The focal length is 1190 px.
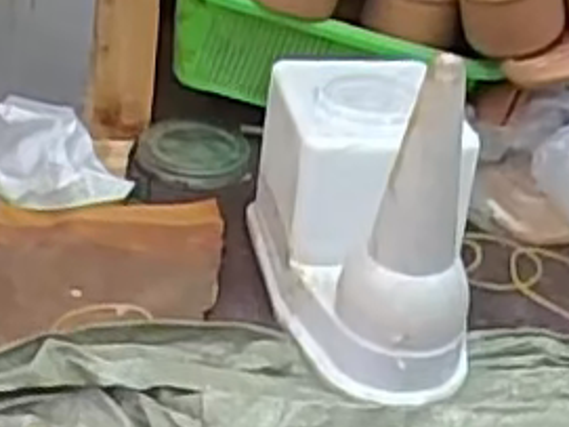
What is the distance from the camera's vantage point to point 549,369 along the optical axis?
2.175 ft

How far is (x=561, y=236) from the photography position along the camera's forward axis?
2.545 ft

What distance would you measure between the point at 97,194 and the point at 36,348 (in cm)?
19.0

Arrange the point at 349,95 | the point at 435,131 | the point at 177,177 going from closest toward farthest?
the point at 435,131
the point at 349,95
the point at 177,177

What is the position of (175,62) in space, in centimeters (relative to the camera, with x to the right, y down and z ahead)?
(-7.8, -10.8, 84.3)

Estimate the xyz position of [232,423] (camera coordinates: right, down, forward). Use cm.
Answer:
(-2.6, 10.3, 58.1)

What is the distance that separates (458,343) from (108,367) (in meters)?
0.182

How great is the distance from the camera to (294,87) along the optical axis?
70.1 cm

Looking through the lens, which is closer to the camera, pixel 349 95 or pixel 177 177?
pixel 349 95

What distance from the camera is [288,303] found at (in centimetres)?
67.5

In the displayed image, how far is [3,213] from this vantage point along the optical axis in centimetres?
75.0

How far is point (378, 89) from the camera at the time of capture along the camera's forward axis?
0.693 metres

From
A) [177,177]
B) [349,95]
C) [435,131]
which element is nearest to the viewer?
[435,131]

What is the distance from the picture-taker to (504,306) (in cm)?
71.7

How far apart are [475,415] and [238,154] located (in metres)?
0.293

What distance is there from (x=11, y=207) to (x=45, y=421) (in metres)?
0.208

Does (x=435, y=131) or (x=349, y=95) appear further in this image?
(x=349, y=95)

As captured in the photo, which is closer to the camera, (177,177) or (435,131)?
(435,131)

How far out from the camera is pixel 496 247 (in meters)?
0.772

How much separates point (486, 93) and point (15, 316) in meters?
0.351

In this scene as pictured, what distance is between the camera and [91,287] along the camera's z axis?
27.29 inches

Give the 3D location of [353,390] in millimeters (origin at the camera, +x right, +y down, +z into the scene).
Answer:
(36, 93, 629)

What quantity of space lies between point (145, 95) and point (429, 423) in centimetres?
35.4
